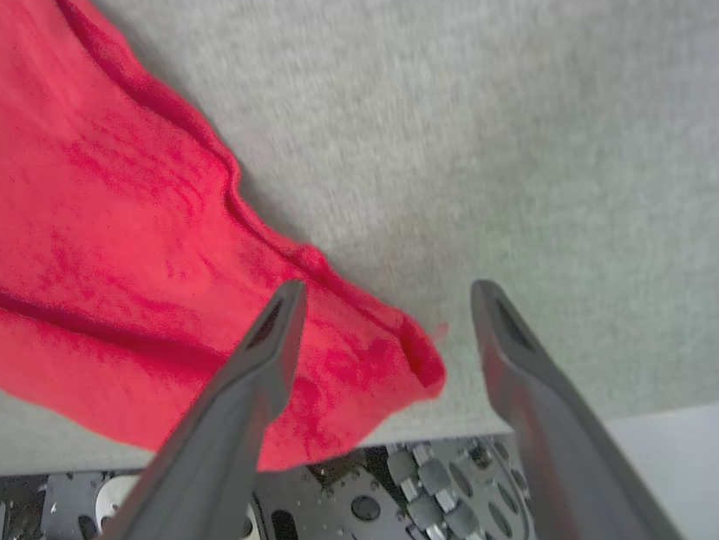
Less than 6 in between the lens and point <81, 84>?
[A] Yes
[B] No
[A] Yes
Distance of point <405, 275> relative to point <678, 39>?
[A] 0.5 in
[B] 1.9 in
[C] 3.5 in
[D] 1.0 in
[C] 3.5 in
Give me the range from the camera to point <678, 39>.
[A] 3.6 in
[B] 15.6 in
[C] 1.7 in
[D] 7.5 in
[A] 3.6 in
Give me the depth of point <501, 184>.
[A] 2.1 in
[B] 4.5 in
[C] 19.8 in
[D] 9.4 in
[B] 4.5 in
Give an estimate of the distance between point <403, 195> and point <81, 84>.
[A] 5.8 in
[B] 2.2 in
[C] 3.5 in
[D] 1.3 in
[C] 3.5 in
